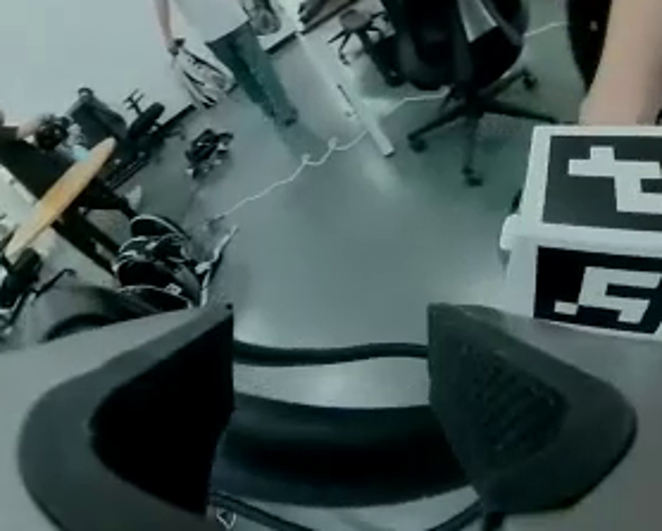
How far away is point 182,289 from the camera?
5.774 ft

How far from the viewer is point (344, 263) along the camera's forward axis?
4.970 feet

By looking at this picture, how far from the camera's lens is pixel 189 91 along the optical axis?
3.826 meters

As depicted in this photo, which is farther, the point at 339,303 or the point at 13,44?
the point at 13,44

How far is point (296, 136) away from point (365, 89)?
1.901 feet

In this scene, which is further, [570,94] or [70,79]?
[70,79]

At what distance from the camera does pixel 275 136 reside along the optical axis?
8.117 feet

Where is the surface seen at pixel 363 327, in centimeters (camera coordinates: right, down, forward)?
(11.2, 21.9, 131.9)

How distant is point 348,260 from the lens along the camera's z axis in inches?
59.29

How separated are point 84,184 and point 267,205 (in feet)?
3.376

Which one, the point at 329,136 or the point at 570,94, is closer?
the point at 570,94

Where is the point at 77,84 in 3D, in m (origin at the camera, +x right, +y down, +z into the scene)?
(-3.182, -1.982, 3.463)

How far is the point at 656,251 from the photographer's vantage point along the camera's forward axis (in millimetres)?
97

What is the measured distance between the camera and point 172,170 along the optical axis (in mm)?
3233

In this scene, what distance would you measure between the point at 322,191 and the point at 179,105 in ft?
10.760

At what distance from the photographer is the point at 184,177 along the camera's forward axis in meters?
2.951

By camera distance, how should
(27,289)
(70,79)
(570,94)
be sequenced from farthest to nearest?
(70,79), (27,289), (570,94)

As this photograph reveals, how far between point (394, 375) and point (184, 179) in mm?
2517

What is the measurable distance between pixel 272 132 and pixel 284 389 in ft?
6.241

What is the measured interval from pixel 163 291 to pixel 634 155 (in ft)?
5.614

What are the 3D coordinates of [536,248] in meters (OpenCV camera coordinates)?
(0.075, -0.002, 0.124)

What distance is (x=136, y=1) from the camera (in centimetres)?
302.6

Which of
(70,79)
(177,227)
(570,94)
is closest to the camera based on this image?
(570,94)
